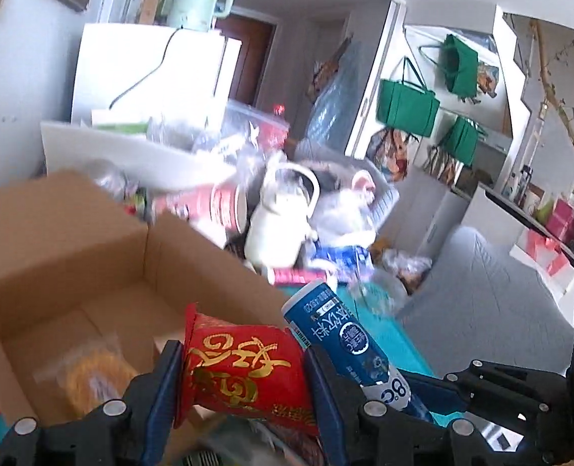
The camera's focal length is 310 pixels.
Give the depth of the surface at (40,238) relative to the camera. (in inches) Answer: approx. 11.1 inches
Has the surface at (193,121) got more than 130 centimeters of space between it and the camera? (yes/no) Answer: no
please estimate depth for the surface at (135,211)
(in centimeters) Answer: approx. 47.6 centimeters
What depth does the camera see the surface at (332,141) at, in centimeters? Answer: approx. 216.7 centimeters
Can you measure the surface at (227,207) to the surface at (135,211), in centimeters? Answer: approx. 16.0 centimeters
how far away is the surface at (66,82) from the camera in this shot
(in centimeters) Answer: approx. 78.4 centimeters
